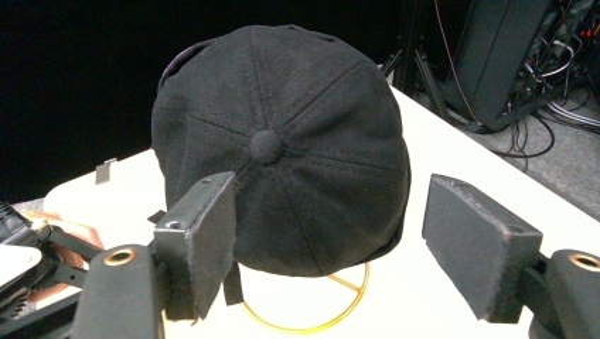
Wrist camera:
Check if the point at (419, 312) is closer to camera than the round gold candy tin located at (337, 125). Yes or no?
I can't find the round gold candy tin in this picture.

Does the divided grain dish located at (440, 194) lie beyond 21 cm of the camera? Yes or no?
I can't spot any divided grain dish.

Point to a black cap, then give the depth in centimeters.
(283, 149), 15.3 cm

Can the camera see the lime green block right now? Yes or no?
no

